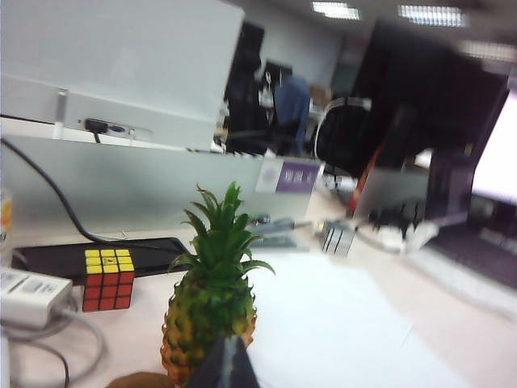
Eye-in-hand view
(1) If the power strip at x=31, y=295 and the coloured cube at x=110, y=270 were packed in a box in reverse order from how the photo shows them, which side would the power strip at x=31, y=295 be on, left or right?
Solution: right
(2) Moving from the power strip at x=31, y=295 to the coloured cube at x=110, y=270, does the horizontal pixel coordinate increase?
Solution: yes
